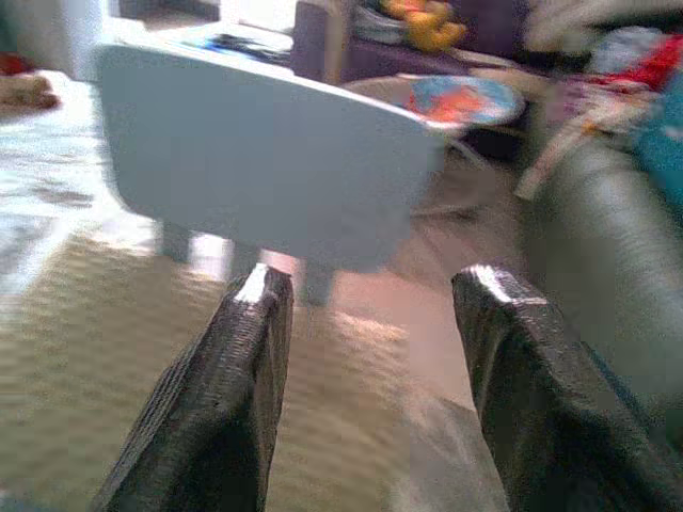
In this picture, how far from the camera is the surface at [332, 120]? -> Around 17.3 in.
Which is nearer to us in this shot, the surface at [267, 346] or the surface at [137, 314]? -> The surface at [267, 346].
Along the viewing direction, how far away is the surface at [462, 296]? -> Around 4.0 in.
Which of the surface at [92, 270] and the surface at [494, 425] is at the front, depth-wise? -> The surface at [494, 425].
